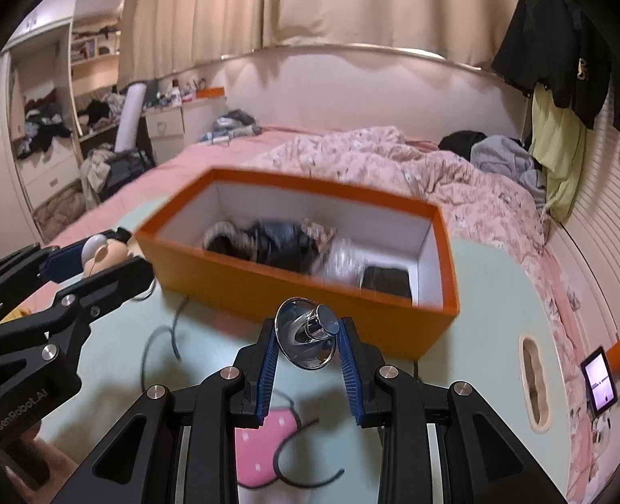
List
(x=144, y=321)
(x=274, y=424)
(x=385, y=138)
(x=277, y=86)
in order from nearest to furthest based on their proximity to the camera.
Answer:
(x=274, y=424) < (x=144, y=321) < (x=385, y=138) < (x=277, y=86)

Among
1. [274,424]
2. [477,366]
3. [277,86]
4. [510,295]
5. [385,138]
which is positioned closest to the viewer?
[274,424]

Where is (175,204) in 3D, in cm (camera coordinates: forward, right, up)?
(21.1, -12.9, 4.7)

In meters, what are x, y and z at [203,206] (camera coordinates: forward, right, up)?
(0.256, -0.118, 0.051)

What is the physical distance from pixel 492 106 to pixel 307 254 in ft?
4.647

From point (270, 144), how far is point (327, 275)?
1.234 meters

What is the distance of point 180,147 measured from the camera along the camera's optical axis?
1285mm

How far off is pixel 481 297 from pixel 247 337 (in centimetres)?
23.3

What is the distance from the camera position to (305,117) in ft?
4.449

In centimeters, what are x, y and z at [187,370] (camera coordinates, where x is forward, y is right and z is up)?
(15.4, -9.1, -8.8)

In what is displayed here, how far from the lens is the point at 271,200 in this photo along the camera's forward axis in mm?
261

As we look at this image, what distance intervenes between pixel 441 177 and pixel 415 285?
2.491 ft

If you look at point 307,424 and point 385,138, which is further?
point 385,138

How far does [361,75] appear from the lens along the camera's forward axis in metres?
1.081

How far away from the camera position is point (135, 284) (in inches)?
3.84

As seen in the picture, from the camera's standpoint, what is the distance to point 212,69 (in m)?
1.298

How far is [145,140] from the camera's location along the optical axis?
1334 mm

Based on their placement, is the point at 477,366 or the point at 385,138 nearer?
the point at 477,366

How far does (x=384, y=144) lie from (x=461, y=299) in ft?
2.816

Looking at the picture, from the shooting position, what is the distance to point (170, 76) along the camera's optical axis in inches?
54.57

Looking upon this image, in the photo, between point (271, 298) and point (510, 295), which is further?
point (510, 295)

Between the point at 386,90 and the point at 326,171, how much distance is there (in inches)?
33.03

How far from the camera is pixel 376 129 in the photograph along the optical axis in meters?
1.076
